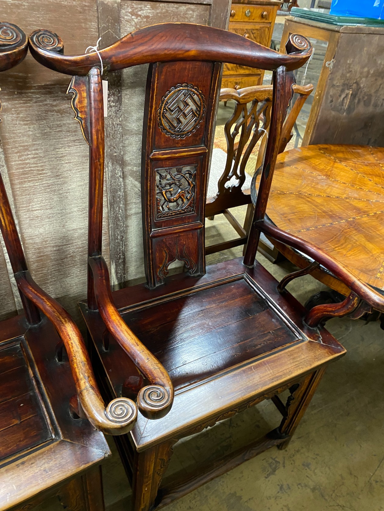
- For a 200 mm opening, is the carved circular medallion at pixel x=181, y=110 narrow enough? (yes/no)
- Yes
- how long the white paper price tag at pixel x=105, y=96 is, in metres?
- 0.074 m
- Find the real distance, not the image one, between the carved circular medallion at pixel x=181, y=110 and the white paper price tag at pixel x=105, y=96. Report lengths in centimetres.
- 15.9 cm
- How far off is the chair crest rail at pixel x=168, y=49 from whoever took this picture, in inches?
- 34.3 in
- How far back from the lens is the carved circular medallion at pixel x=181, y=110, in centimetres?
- 97.9 cm
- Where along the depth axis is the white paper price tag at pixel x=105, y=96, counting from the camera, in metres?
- 0.944 m
